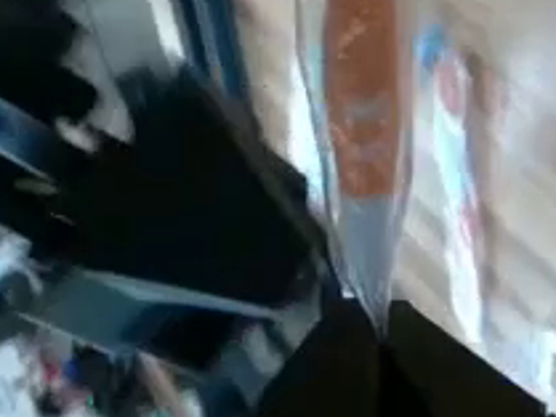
1. how much deeper in the frame is the surface at 504,112 than the surface at 466,351
Report lengths in m. Leave out the unit.
0.286
2. How far away does the surface at 373,126 sit from the point where this was shot, in m? Leave out the unit.
0.111
3. How much further away from here is the surface at 501,221 than the surface at 70,107, in m? Leave out the unit.
0.244
4. Please report the distance between the lens and the surface at 360,272. Report lengths in m. Leave out the unit.
0.111
